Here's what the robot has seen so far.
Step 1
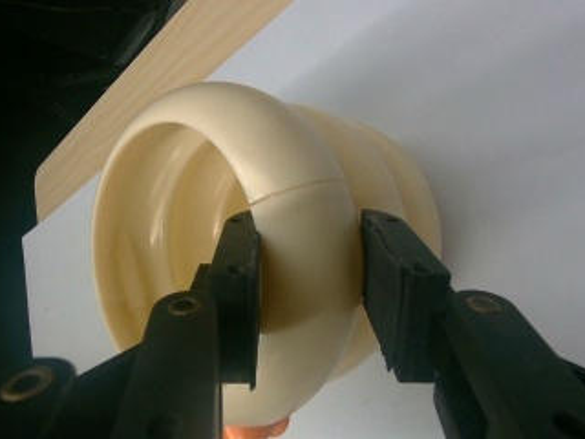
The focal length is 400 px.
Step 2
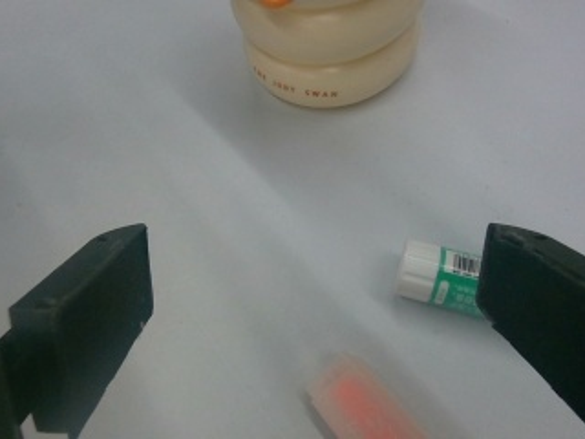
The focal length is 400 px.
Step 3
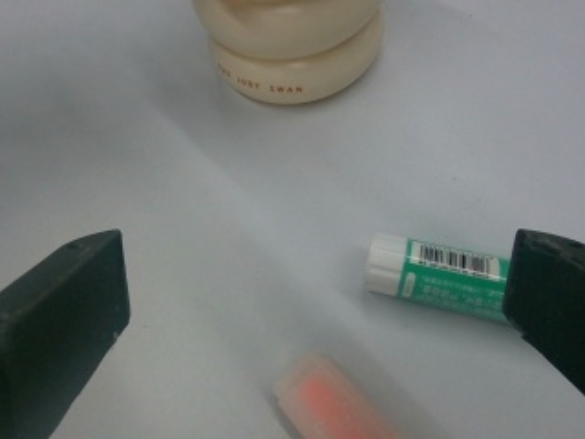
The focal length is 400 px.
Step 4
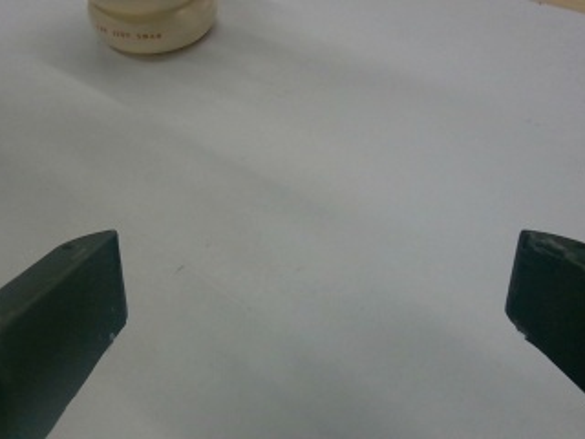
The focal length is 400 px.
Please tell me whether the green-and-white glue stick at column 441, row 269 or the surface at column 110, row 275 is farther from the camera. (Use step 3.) The green-and-white glue stick at column 441, row 269
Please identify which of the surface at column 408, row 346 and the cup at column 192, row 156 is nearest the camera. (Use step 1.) The surface at column 408, row 346
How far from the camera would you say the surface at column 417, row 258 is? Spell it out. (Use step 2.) Sixteen centimetres
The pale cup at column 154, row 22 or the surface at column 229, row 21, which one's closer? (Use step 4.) The pale cup at column 154, row 22
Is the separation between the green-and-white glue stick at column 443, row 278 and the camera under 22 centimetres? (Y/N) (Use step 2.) Y
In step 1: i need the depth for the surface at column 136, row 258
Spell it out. Fifteen centimetres
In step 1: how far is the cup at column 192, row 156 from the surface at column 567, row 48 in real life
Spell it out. Fourteen centimetres
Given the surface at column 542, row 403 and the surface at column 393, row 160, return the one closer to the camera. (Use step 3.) The surface at column 542, row 403
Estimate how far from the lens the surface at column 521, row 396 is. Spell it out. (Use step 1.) Five centimetres
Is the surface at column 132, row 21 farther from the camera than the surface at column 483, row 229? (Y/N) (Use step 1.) Y
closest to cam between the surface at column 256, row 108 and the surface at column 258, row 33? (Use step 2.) The surface at column 258, row 33
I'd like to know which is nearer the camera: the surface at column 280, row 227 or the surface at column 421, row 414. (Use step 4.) The surface at column 421, row 414
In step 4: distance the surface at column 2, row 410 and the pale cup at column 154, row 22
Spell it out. Twenty-nine centimetres
